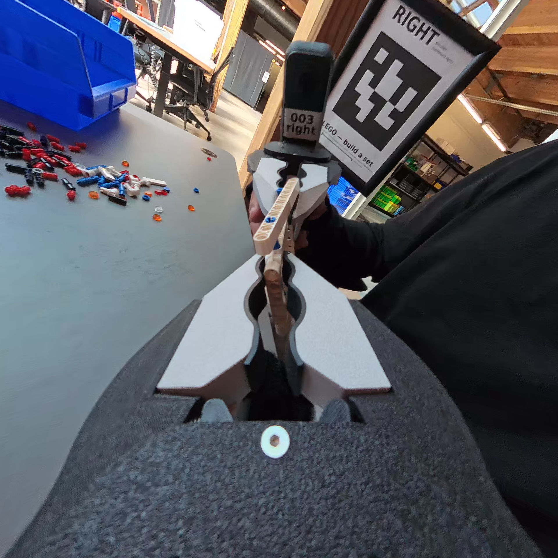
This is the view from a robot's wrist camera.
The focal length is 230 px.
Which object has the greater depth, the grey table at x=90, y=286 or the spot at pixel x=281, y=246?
grey table at x=90, y=286

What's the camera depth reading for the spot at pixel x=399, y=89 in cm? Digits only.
47.7

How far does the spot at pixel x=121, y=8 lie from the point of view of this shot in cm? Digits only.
187.2

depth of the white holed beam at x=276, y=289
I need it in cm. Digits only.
11.6

